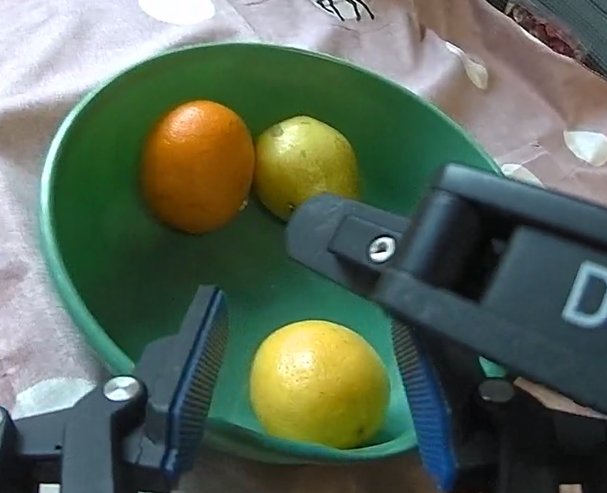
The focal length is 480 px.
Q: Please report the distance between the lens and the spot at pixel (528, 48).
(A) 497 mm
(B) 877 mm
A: A
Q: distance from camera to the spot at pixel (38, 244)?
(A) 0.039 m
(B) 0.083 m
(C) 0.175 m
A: C
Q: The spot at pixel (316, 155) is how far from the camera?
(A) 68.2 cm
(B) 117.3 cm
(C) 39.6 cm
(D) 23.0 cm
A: D
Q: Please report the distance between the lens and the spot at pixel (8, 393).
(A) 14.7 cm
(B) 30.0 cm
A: A
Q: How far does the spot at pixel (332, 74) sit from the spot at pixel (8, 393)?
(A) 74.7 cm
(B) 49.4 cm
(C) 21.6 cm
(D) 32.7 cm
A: C
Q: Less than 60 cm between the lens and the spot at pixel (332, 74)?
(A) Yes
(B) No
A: A
